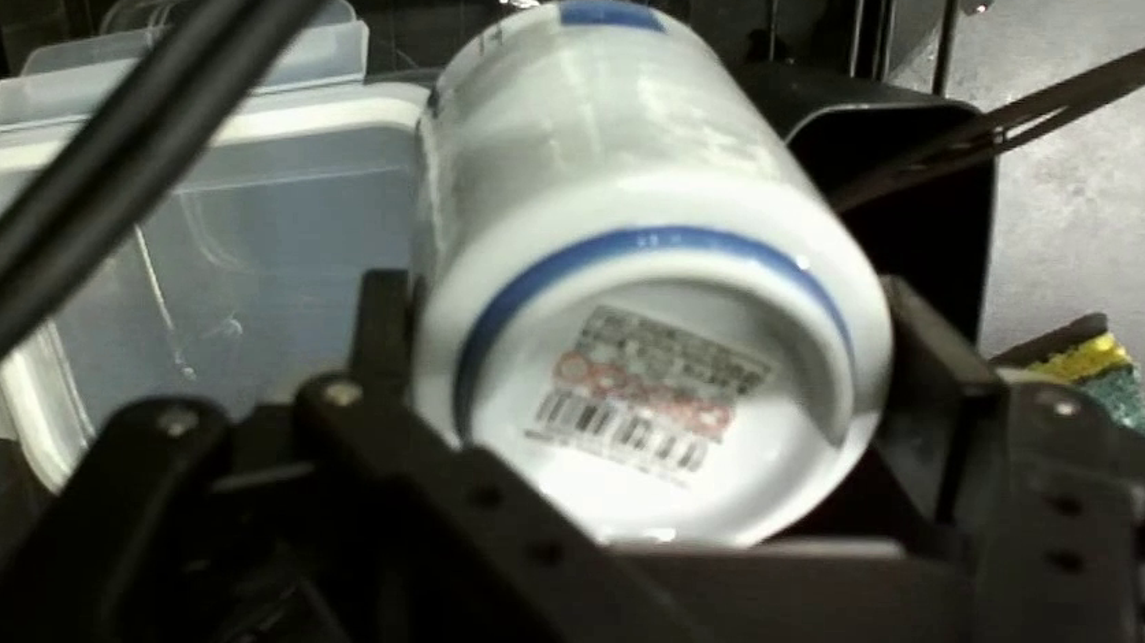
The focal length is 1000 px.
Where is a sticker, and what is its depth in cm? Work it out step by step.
Location: (649, 386)
Endpoints: (556, 366), (729, 426)
Span in pixels = sqrt((729 - 556)^2 + (426 - 366)^2) = 183 px
Actual span ≈ 2.7 cm
Depth = focal length * actual span / span in pixels = 1000 * 2.7 / 183 = 14.8 cm
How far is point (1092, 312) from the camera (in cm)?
38.3
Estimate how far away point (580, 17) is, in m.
0.186
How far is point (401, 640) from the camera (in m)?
0.103
